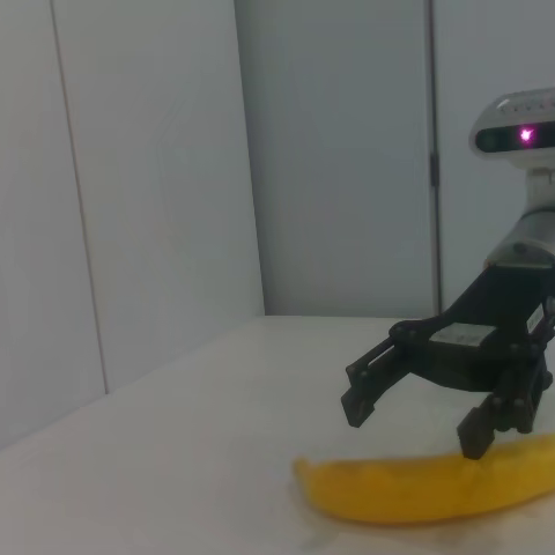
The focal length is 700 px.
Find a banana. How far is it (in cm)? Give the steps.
Position in the image: (399, 491)
Endpoints: (427, 457), (434, 523)
Apparent size = √((434 − 427)² + (523 − 457)²) = 66 px
Physical size ≈ 3.9 cm
Depth = focal length × physical size ÷ apparent size = 700 × 3.9 ÷ 66 = 41.4 cm
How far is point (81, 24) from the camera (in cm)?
68.5
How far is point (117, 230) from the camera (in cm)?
74.4
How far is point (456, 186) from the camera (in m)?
0.893
